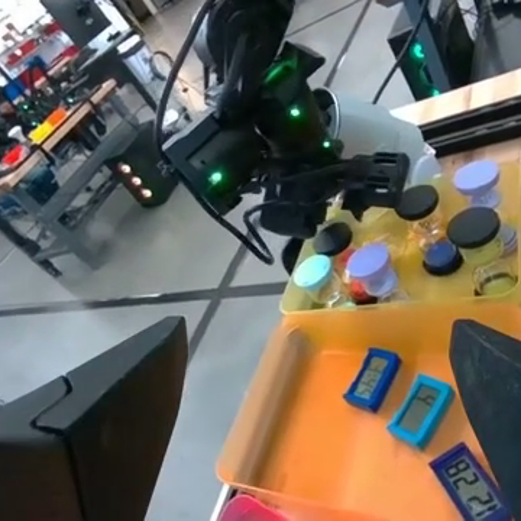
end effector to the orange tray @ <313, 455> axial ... 272 mm.
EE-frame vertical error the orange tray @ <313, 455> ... 278 mm down.
